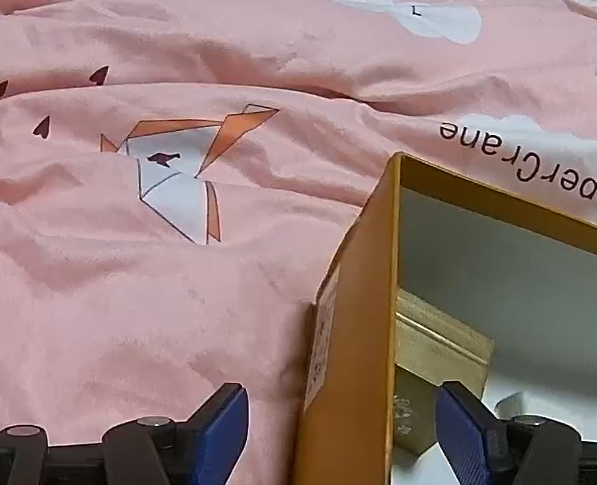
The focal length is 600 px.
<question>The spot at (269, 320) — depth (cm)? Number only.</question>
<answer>29</answer>
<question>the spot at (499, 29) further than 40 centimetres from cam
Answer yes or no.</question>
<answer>Yes.</answer>
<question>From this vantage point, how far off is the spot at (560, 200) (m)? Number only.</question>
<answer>0.43</answer>
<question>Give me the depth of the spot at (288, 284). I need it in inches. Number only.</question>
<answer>12</answer>
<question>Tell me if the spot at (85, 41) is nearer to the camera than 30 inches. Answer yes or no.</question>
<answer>Yes.</answer>
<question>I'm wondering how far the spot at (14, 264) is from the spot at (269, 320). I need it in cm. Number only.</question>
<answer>13</answer>
